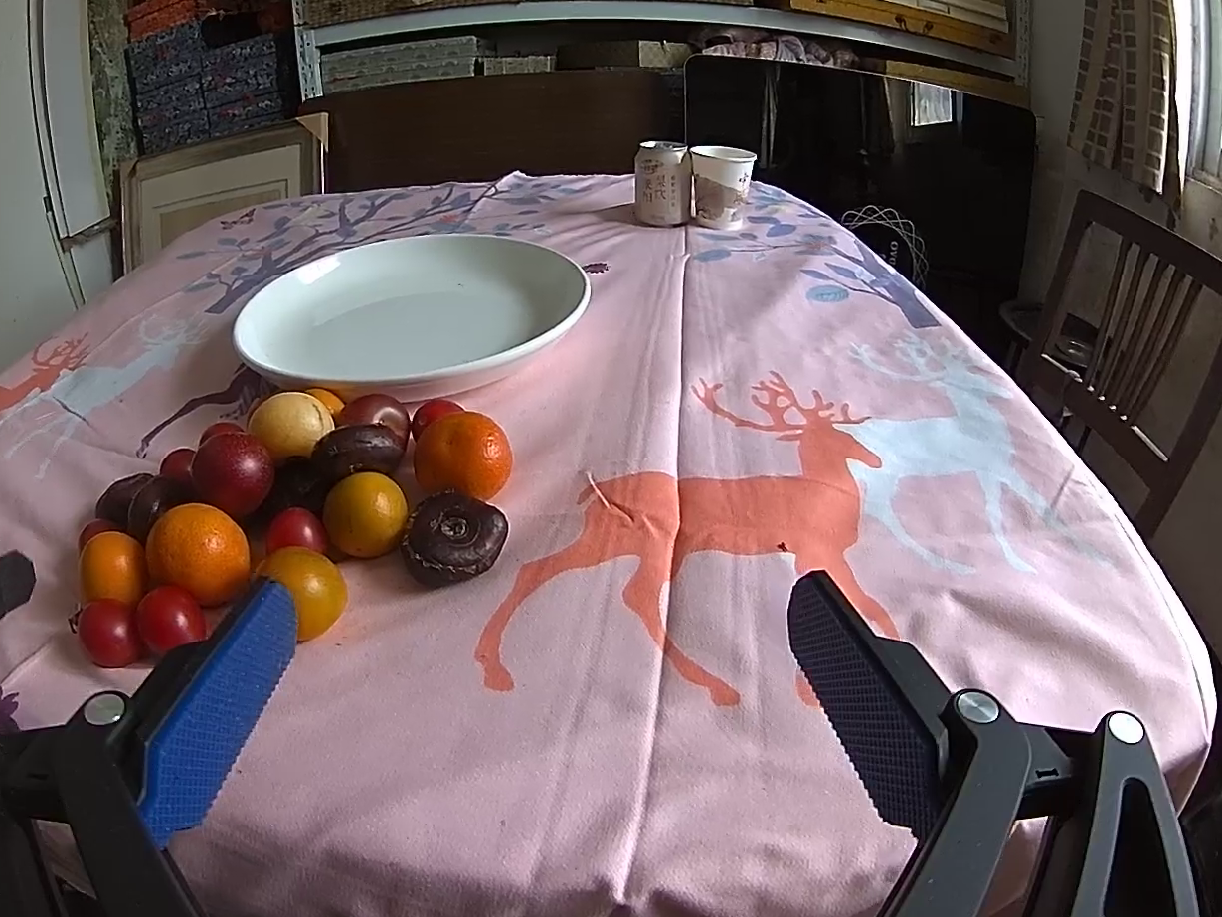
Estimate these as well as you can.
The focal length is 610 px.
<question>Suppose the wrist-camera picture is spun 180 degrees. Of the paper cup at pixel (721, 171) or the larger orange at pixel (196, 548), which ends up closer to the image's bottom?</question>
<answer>the paper cup</answer>
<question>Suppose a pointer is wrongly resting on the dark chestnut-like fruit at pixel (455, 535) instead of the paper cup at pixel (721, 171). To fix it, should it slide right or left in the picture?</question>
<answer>right</answer>
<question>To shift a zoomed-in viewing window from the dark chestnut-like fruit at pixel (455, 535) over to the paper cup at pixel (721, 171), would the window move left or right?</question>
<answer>right</answer>
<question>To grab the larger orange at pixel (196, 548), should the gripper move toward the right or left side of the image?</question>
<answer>left</answer>
